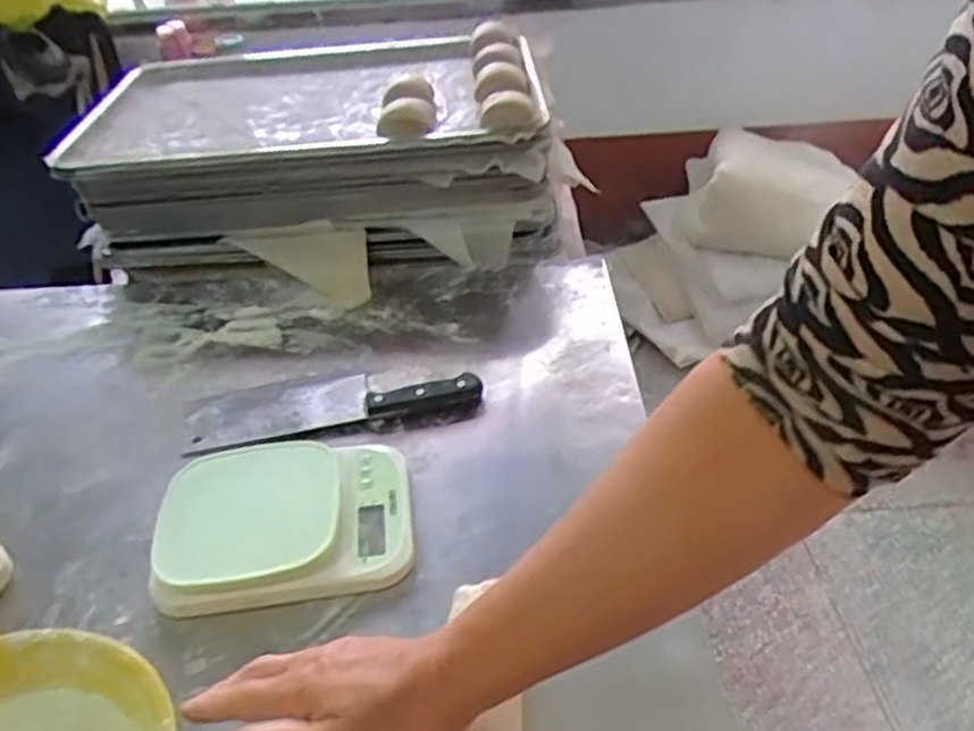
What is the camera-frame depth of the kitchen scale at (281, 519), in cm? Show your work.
Edge pixels: (151, 543), (411, 504)
True size parallel to the image plane ≈ 21.4 cm
Size in the image = √((411 - 151)² + (543 - 504)²) = 263 px
Focal length ≈ 800 px
Distance = focal length · true size / size in the image = 800 · 21.4 / 263 = 65.1 cm
